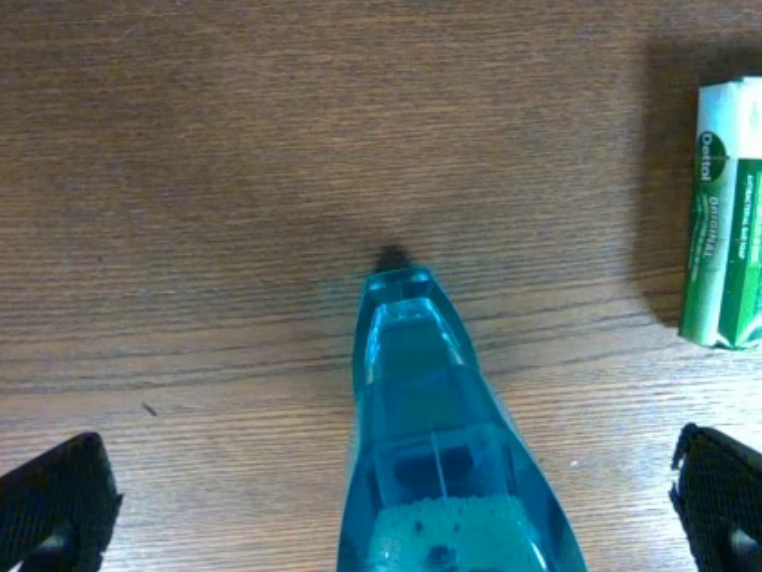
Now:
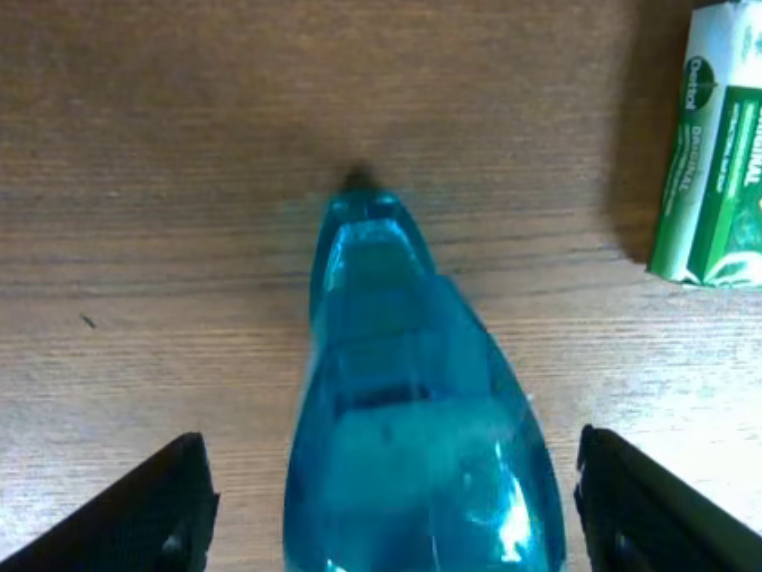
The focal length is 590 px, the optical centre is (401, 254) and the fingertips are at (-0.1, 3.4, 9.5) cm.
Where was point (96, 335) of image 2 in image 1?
[157, 423]
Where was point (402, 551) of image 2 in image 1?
out of view
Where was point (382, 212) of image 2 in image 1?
[416, 290]
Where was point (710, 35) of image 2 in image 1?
[717, 112]
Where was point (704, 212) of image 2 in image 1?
[730, 278]
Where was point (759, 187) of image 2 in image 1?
out of view
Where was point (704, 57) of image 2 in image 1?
[714, 131]
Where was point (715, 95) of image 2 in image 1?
[728, 167]
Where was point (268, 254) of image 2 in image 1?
[313, 338]
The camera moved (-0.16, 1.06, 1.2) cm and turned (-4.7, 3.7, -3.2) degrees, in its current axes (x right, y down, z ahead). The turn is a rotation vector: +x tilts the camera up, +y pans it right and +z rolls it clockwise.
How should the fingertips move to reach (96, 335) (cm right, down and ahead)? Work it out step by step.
Match in image 1: (157, 423)
Lens distortion: small
With the camera's turn undone = (157, 423) rotated by (4.7, -3.7, 3.2) degrees = (108, 361)
Disparity in y = 361 - 335 = 26 px
Pixels from centre = 361 - 254 = 107 px
Depth = (focal length * move down - pixels from centre * move ahead) / disparity = (590 * 1.06 - 107 * 1.2) / 26 = (625.4 - 128.4) / 26 = 497 / 26 = 19.1 cm
Right of the camera = (x - centre x) * depth / focal length = (96 - 401) * 19.1 / 590 = -9.9 cm
Down from the camera = (y - centre y) * depth / focal length = (335 - 254) * 19.1 / 590 = 2.6 cm
From the fingertips = (right, down, depth) - fingertips = (-9.9, 2.6, 19.1) - (-0.1, 3.4, 9.5) = (-9.8, -0.8, 9.6) cm
Would the fingertips close on that exact spot? no
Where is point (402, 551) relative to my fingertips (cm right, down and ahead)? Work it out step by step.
Match in image 1: out of view, so can't triangulate
Depth by eye: about 7.8 cm
Right of the camera = (x - centre x) * depth / focal length = (402 - 401) * 7.8 / 590 = 0.0 cm
Down from the camera = (y - centre y) * depth / focal length = (551 - 254) * 7.8 / 590 = 3.9 cm
From the fingertips = (right, down, depth) - fingertips = (0.0, 3.9, 7.8) - (-0.1, 3.4, 9.5) = (0.1, 0.5, -1.7) cm
Would the fingertips close on that exact spot? yes
